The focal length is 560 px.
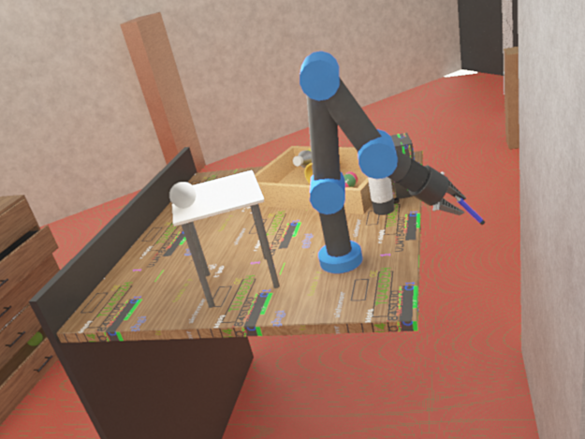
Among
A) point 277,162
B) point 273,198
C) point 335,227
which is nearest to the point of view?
point 335,227

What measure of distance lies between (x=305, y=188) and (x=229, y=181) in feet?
1.120

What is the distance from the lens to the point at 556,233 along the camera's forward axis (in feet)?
4.154

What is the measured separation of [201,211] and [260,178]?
1.948 feet

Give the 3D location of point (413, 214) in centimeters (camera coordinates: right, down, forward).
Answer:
(32.9, -1.3, 150.8)

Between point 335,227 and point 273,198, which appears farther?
point 273,198

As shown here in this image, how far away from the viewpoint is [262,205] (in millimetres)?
1751

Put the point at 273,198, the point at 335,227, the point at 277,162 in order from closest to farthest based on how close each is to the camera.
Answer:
the point at 335,227 → the point at 273,198 → the point at 277,162

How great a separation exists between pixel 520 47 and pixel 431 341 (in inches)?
50.93

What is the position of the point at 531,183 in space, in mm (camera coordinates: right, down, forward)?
(708, -106, 1616)

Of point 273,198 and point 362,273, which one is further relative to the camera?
point 273,198

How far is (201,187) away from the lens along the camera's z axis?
1342mm

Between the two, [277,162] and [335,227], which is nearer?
[335,227]

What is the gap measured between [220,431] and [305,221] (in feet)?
3.362

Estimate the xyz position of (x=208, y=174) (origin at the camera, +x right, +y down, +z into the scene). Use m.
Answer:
(-0.309, -0.165, 2.089)

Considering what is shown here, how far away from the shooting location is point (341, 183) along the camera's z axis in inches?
49.02

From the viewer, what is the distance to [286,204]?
66.83 inches

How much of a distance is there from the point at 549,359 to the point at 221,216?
3.414 ft

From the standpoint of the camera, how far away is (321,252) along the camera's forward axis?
1364 millimetres

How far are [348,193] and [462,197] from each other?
1.218 feet

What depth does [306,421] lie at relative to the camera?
2.147m

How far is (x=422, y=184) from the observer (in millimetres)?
1204

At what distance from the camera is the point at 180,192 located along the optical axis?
121.7cm
